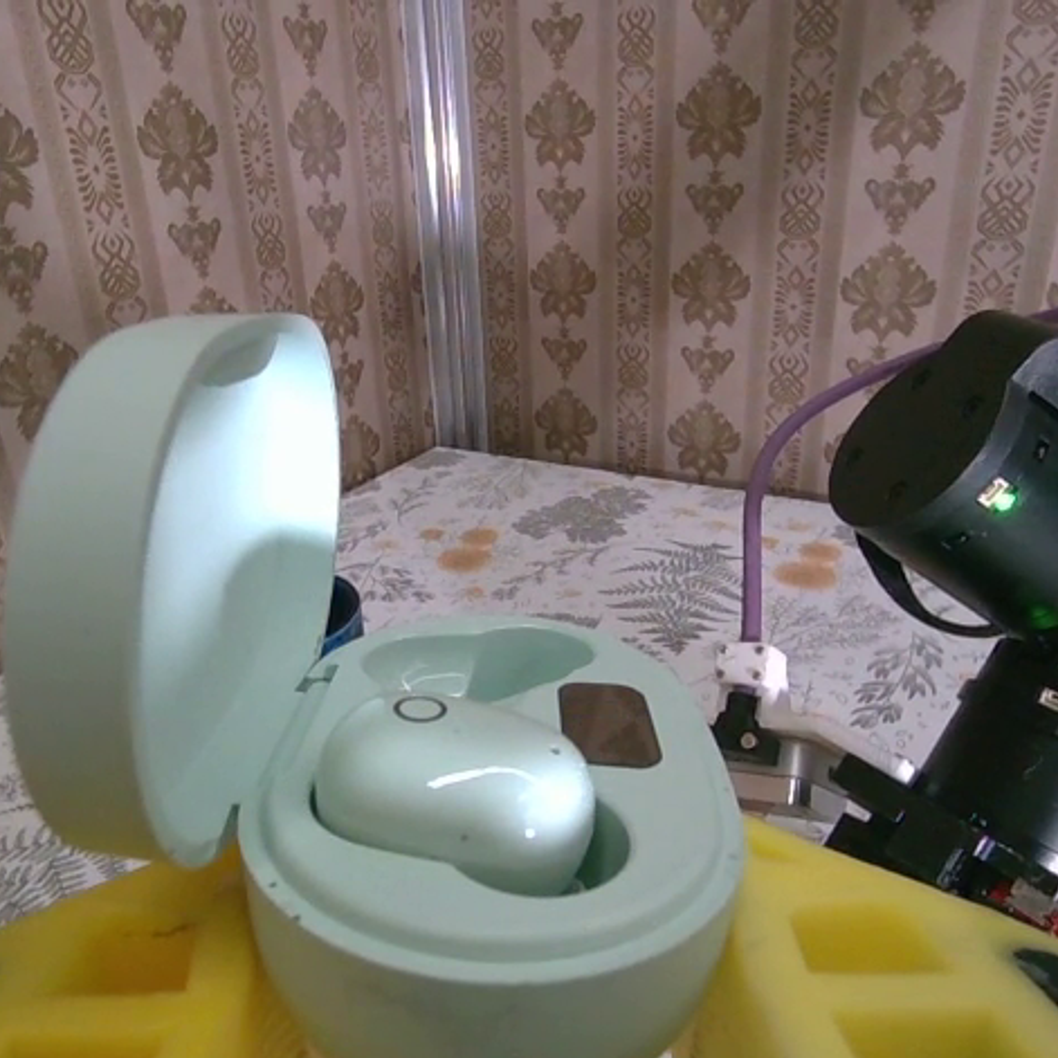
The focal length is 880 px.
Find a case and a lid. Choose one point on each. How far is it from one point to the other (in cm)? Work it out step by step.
Case: at (176, 701), depth ≈ 6.9 cm
Lid: at (176, 515), depth ≈ 7.3 cm
Offset across the image ≈ 1.5 cm
Depth offset = 7.3 - 6.9 = 0.4 cm
Distance = √(offset across the image² + depth offset²) = √(1.5² + 0.4²) = 1.6 cm
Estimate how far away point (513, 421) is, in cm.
90.4
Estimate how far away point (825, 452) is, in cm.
74.4
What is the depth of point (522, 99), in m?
0.77
